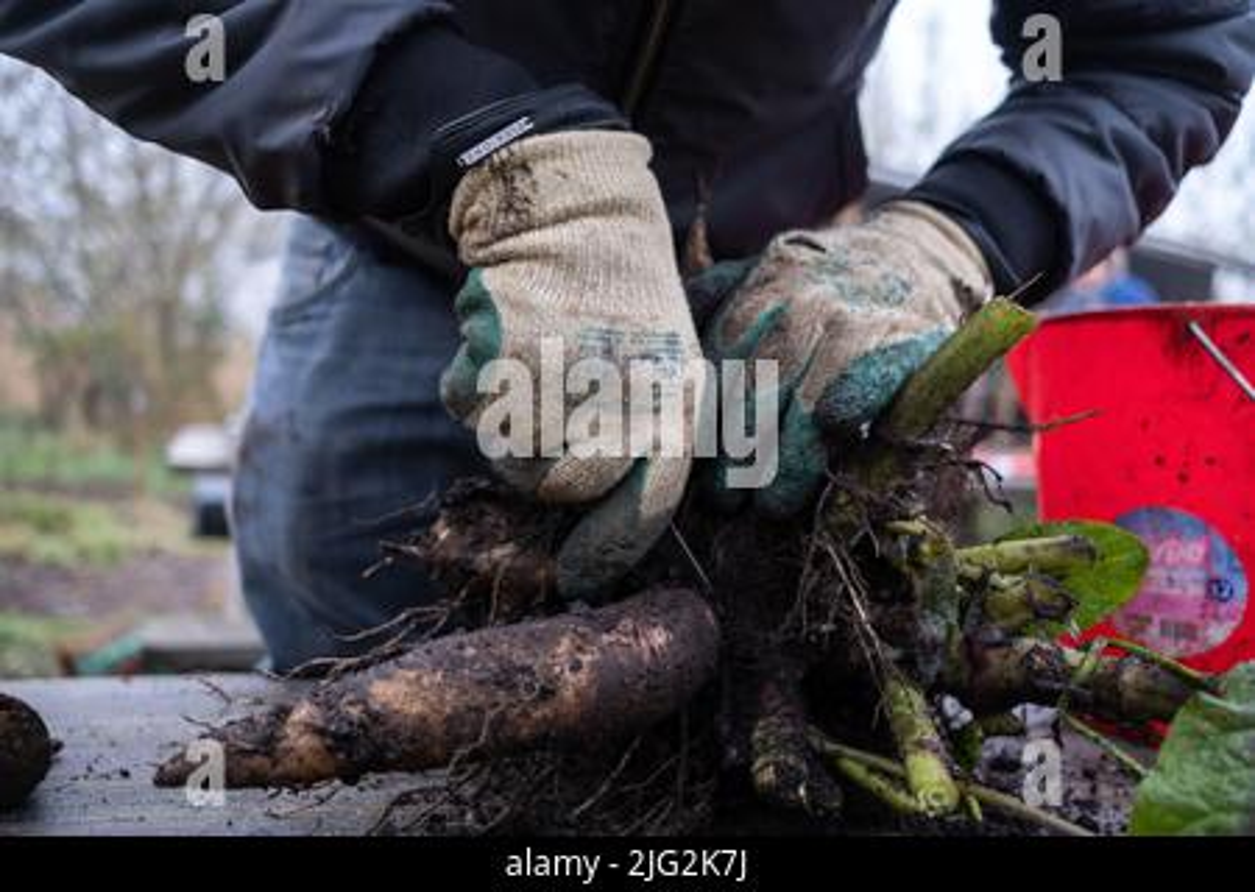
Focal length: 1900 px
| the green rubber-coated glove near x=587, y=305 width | 91mm |
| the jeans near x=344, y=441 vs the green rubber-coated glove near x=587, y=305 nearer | The green rubber-coated glove |
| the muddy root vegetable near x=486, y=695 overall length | 204mm |
